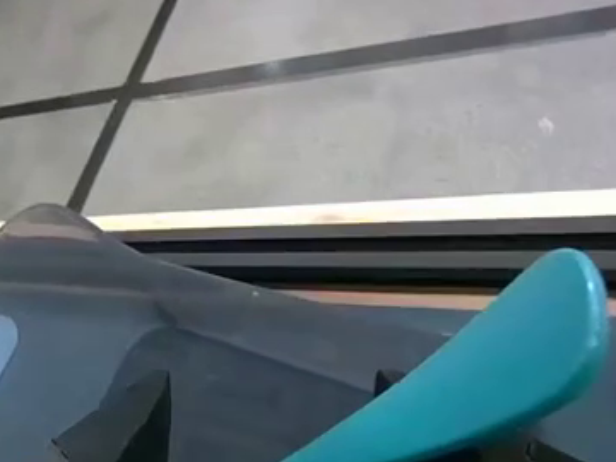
**Fingertips: closer than 2 centimeters to the teal-handled spoon near column 442, row 420? Return a boolean.**
False

